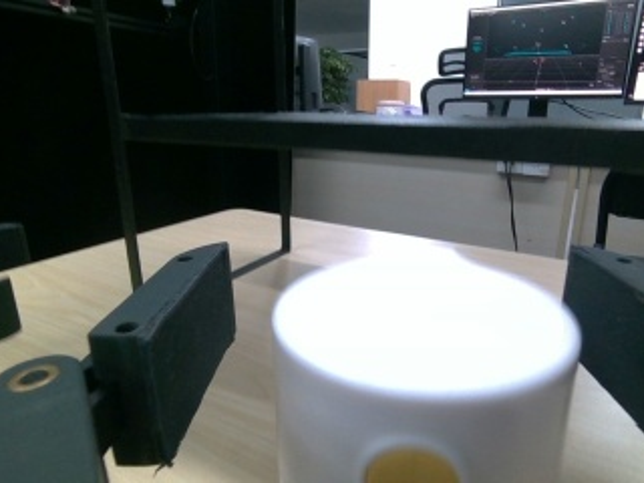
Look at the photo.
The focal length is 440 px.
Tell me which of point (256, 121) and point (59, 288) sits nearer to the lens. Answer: point (256, 121)
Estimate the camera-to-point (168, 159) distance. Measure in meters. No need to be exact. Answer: 1.6
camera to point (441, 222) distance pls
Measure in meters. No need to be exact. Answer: 1.7
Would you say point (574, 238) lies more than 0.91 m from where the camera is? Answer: Yes.
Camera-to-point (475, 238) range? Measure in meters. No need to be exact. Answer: 1.6
